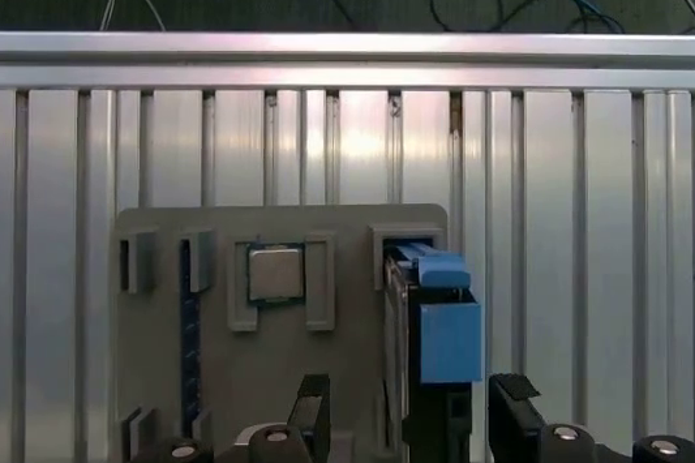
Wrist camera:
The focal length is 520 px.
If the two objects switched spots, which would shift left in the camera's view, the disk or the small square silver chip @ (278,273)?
the disk
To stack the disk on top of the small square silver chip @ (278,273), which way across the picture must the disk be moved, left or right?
left
